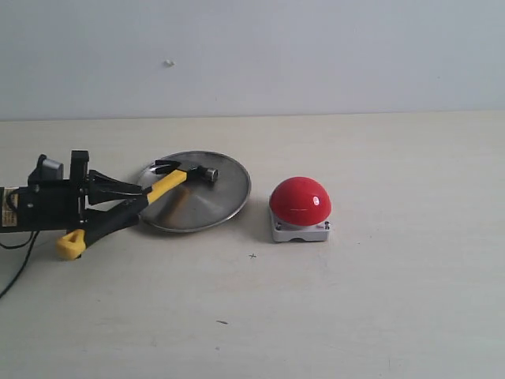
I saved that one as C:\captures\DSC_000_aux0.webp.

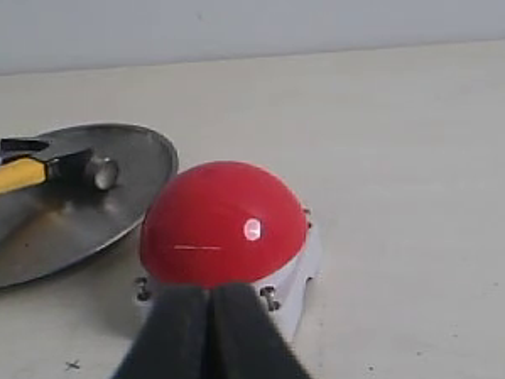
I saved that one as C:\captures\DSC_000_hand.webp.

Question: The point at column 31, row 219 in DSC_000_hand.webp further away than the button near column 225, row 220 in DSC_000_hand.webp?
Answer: yes

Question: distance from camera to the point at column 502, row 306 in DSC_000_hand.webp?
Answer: 42.3 cm

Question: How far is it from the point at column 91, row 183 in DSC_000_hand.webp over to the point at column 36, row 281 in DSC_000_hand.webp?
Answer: 9.6 cm

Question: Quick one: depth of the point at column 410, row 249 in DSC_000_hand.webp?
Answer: 47.5 cm

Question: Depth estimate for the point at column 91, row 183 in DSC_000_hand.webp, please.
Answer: 59.2 cm

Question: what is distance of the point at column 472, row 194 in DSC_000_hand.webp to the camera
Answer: 50.9 cm

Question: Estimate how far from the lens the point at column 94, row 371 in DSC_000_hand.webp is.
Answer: 44.2 cm

